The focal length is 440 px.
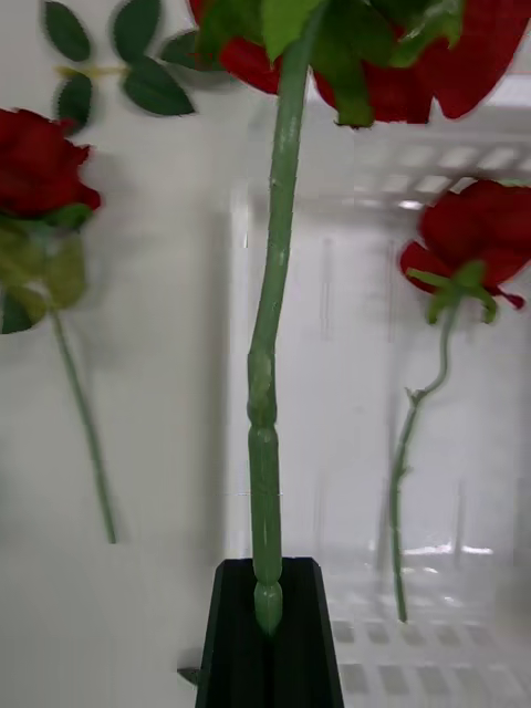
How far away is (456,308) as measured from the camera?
32.2cm

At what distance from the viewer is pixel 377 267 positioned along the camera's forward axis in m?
0.324

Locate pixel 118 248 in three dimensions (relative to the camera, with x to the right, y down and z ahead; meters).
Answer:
(-0.107, -0.082, 0.331)

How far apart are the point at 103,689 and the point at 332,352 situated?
331 millimetres

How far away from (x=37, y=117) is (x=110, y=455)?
0.777 ft

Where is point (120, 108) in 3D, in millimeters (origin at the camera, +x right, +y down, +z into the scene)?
(-105, -186, 324)

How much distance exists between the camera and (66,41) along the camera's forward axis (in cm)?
31.3

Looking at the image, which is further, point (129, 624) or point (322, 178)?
point (129, 624)

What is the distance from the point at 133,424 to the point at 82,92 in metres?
0.250

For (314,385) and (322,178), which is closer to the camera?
(322,178)

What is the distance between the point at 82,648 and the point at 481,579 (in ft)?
1.062

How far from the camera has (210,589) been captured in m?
0.346

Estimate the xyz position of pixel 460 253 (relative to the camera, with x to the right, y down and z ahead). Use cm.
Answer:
(13.2, -6.7, 28.4)

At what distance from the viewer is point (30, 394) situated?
0.337 meters

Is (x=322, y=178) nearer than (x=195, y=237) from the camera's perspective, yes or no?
Yes

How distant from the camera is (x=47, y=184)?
0.266 meters

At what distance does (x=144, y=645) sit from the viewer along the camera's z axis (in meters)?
0.348

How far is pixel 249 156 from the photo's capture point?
32.6cm

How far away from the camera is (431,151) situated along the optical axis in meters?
0.250

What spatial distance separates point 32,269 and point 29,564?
0.767ft

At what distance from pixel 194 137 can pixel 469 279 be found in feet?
0.730
